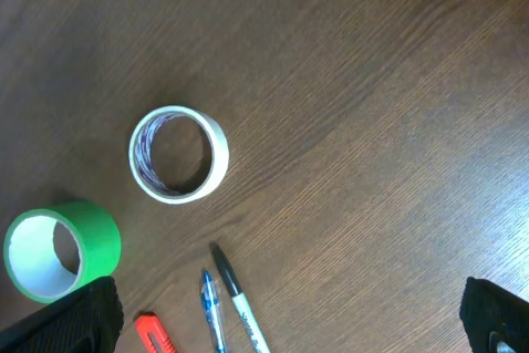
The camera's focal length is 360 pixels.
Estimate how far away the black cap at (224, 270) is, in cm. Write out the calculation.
Real size: about 5.6 cm
Endpoints: (211, 242), (237, 295)
Size in pixels = sqrt((237 - 211)^2 + (295 - 242)^2) = 59 px
Distance from the camera = focal length * real size / size in pixels = 360 * 5.6 / 59 = 34.2 cm
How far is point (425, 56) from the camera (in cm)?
31.1
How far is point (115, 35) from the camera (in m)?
0.360
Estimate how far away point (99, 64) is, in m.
0.365
